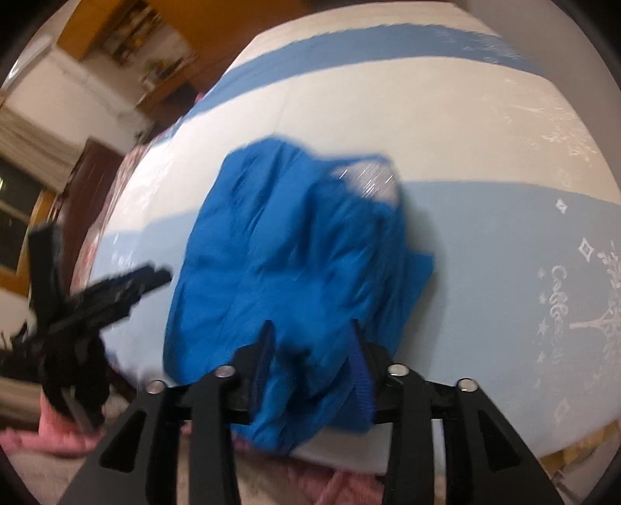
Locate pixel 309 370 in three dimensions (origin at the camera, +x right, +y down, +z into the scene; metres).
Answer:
(-0.002, 0.072, 0.145)

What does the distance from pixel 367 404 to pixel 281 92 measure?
51.0cm

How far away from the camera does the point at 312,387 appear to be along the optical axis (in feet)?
0.475

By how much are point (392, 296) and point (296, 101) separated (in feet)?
1.223

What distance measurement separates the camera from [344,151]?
279mm

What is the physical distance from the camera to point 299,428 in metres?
0.143

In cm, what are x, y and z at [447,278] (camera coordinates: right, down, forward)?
(12.2, 1.6, 18.8)

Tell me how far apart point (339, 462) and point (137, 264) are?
0.532 meters

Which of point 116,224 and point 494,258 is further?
point 116,224

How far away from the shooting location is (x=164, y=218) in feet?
1.410

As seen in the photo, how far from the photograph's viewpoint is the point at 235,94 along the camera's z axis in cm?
46.5

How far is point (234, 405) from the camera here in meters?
0.065

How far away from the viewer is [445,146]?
0.735ft

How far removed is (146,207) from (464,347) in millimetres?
681

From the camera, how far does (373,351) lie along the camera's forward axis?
9.6 centimetres

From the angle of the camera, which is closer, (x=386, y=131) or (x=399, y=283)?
(x=399, y=283)

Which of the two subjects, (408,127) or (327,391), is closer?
(327,391)
